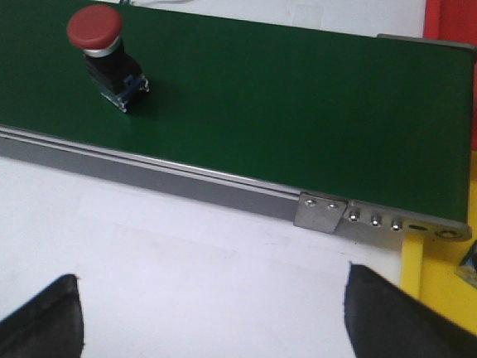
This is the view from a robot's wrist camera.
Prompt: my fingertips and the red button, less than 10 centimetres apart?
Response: no

